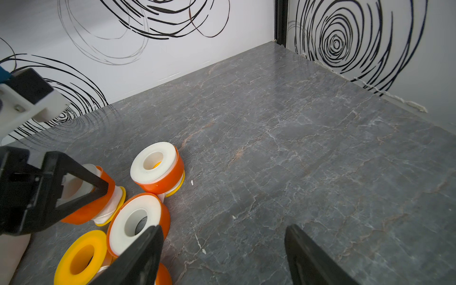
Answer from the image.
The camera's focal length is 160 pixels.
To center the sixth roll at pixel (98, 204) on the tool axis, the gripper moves 16.7 cm to the left and 7.6 cm down.
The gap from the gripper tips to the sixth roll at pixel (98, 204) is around 20.5 cm.
